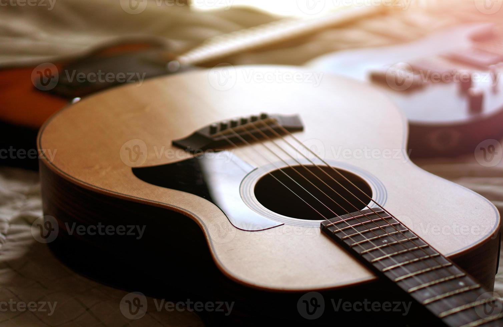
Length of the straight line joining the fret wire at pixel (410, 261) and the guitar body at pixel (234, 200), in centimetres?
About 17.7cm apart.

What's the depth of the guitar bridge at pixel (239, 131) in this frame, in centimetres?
The guitar bridge at pixel (239, 131) sits about 82.7cm away.

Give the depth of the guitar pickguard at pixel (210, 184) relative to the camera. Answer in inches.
Roughly 28.3in from the viewpoint.

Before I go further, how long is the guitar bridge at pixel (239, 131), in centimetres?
around 14.5cm

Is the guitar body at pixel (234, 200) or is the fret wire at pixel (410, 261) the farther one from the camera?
The guitar body is deeper.

